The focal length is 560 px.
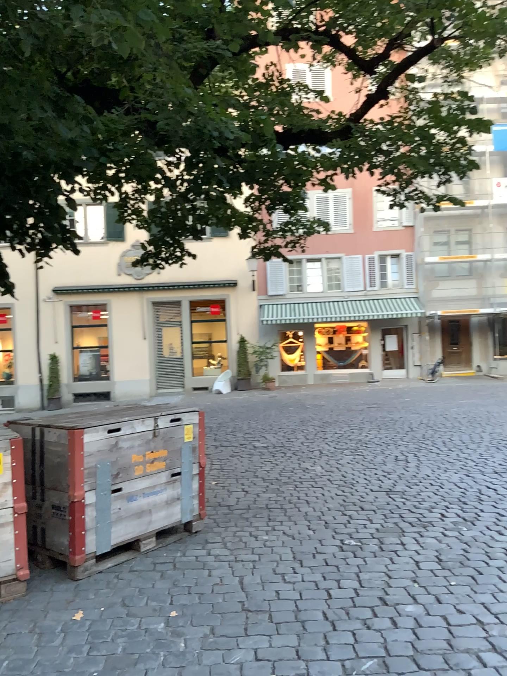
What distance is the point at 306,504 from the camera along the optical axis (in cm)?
494

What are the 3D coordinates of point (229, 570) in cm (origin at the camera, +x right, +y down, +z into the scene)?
(-14, 152, 357)

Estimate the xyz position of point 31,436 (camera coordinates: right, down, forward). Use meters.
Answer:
(-1.45, 0.69, 3.71)

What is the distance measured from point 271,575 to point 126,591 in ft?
2.87

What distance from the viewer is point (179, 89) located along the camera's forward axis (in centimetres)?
452

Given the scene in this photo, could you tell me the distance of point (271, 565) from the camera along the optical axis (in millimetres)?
3645

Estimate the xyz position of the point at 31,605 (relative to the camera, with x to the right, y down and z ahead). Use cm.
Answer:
(-124, 154, 317)

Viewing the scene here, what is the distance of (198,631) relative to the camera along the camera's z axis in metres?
2.86

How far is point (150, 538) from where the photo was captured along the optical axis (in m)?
4.09

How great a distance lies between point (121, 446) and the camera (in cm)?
384

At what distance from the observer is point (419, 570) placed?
3.50 metres

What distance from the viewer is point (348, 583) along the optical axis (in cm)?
334

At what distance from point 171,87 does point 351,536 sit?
3.72m

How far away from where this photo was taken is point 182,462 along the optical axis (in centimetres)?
430

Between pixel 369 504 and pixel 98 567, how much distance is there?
2.38 meters

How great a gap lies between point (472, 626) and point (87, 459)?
7.90 ft
